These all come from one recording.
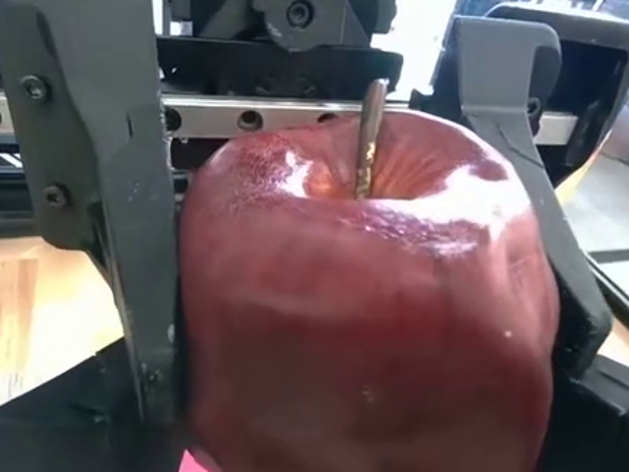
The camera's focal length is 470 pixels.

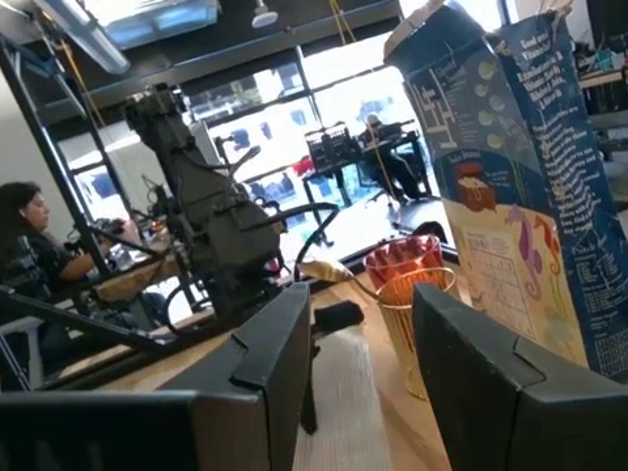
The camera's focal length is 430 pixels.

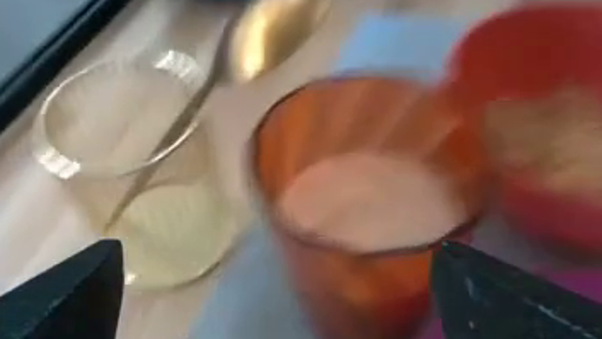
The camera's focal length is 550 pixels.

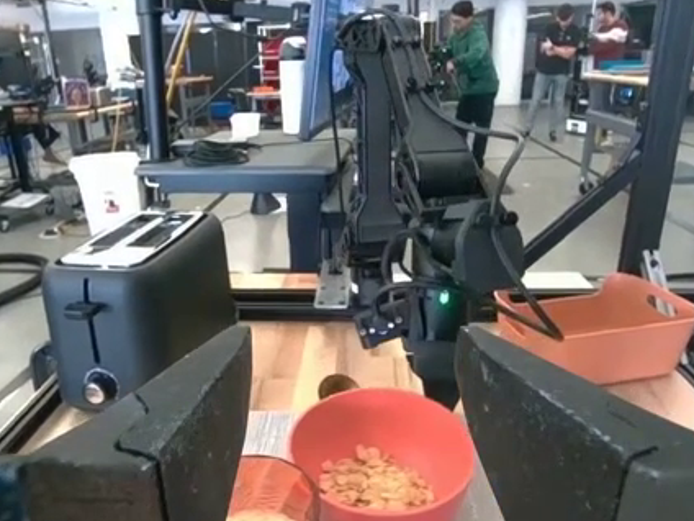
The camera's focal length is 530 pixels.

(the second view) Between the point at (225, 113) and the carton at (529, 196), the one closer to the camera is the carton at (529, 196).
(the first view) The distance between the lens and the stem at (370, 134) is three inches.
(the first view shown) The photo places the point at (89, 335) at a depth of fourteen inches.
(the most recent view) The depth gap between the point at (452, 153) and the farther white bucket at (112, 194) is one hundred four inches.
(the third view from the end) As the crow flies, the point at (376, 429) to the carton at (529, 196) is ten inches.
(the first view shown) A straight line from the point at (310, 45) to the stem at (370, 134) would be two inches long.
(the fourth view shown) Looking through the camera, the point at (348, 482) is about eighteen inches away.
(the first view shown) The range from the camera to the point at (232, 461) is three inches.
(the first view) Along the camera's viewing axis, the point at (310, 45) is five inches out.
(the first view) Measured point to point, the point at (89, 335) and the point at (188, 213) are thirteen inches apart.
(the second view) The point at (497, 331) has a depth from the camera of three inches.
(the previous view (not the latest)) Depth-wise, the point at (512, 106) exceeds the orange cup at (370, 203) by four inches.
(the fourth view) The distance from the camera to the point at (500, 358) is four inches.
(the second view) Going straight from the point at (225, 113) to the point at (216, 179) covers one hundred fifty-two inches.
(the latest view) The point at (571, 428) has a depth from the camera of three inches.
